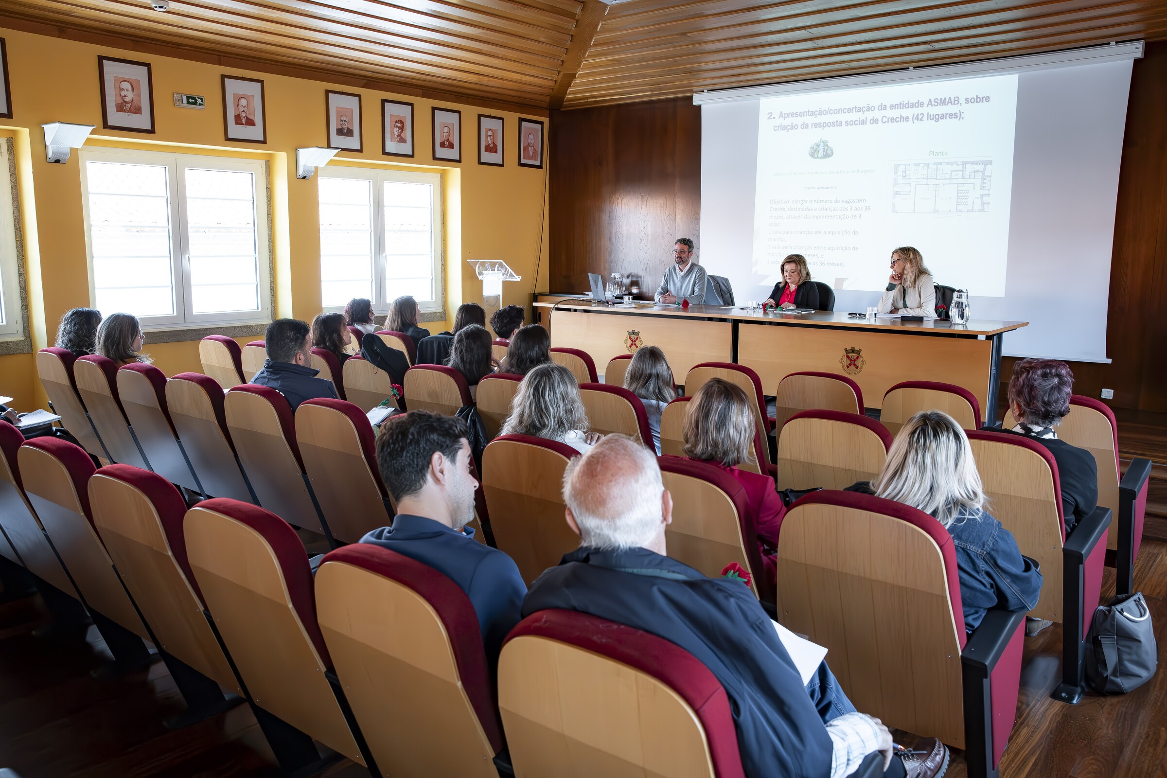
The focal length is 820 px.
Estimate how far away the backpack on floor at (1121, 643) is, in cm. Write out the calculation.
Opposite edges: (1121, 594), (1121, 693)
Real size ≈ 32.0 cm
Size in pixels = 693 - 594 = 99 px
Depth = focal length · real size / size in pixels = 820 · 32.0 / 99 = 265.1 cm
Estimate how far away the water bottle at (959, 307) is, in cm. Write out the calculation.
Opposite edges: (958, 289), (960, 324)
Real size ≈ 26.2 cm
Size in pixels = √((960 - 958)² + (324 - 289)²) = 35 px
Depth = focal length · real size / size in pixels = 820 · 26.2 / 35 = 613.8 cm
